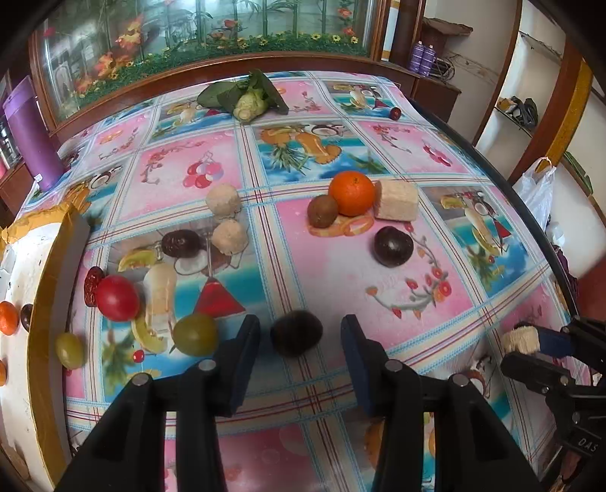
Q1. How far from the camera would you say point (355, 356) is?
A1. Around 0.090 m.

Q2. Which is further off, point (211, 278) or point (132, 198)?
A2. Point (132, 198).

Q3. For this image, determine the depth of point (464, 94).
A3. Around 0.886 m.

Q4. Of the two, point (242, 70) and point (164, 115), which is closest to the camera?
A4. Point (164, 115).

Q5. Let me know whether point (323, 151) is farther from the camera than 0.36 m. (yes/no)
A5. No.

